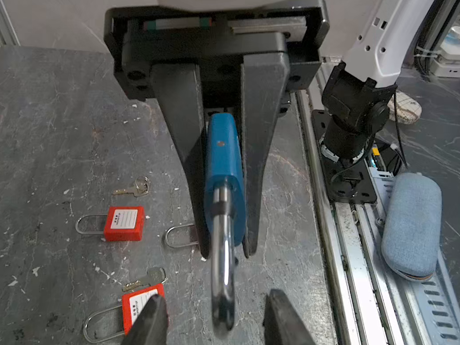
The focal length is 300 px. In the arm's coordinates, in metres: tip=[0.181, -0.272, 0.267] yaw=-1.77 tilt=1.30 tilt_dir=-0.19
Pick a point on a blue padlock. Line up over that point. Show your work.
Blue padlock: pixel (223, 167)
Where the gripper would land: (213, 315)
Gap right in the picture ≈ 0.003 m
Gap up in the picture ≈ 0.033 m
Picture right, in the arm's axes = (cos(yaw), sin(yaw)) = (cos(-1.77), sin(-1.77)) = (-0.198, -0.980)
Picture up, in the arm's axes = (-sin(yaw), cos(yaw)) = (0.980, -0.198)
Move = gap right × picture right + gap up × picture up = 0.003 × (-0.198, -0.980) + 0.033 × (0.980, -0.198) = (0.032, -0.009) m
Goal = tip + move = (0.181, -0.272) + (0.032, -0.009) = (0.213, -0.281) m
Length of the move = √(0.032² + (-0.009)²) = 0.033 m
Lined up already (within 0.02 m)? 0.033 ≥ 0.02, so no
